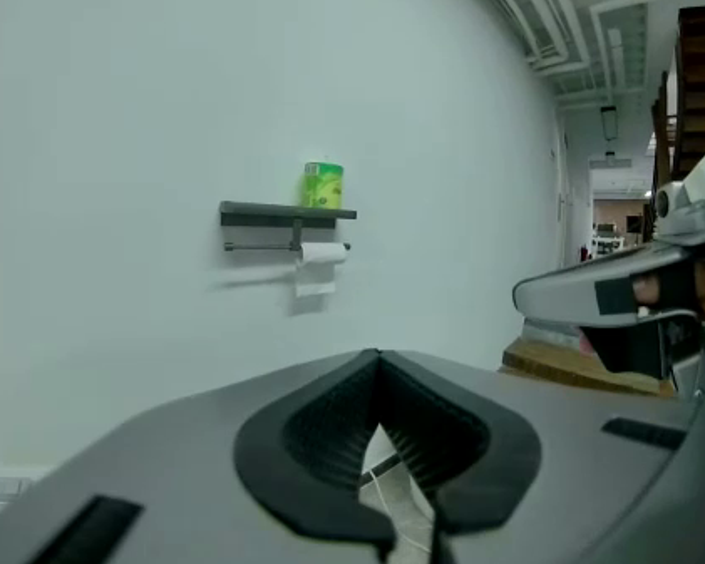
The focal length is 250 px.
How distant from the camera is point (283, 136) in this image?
20.30 inches

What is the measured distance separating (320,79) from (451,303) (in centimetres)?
94.3

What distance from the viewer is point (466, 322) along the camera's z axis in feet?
3.695

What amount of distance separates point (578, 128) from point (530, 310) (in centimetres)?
404.0

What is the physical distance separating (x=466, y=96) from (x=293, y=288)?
3.550ft

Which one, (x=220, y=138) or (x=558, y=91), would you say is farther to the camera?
(x=558, y=91)

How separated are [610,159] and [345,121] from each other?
14.209 ft

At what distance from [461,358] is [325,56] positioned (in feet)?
4.368

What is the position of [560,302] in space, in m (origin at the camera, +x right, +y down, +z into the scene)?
(0.111, 0.015, 0.113)

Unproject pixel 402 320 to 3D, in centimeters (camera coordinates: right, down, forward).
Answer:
(17.1, 13.6, 86.9)

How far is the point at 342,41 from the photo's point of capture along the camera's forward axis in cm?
51.4

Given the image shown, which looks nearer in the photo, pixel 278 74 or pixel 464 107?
pixel 278 74

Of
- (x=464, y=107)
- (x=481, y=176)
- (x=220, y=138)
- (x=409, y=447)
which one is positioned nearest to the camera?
(x=409, y=447)

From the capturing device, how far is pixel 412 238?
0.821 meters

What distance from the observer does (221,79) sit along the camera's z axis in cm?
40.4

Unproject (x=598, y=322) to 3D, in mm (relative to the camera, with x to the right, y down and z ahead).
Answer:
(124, 27, 97)

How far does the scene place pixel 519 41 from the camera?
116.5cm

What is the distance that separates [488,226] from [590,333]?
45.18 inches

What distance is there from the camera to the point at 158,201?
41.5cm

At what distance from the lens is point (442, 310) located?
99.8 cm

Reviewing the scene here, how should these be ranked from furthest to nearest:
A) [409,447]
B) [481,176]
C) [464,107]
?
1. [481,176]
2. [464,107]
3. [409,447]

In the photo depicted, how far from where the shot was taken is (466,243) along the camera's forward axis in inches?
40.05

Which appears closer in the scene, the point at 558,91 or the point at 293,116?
the point at 293,116
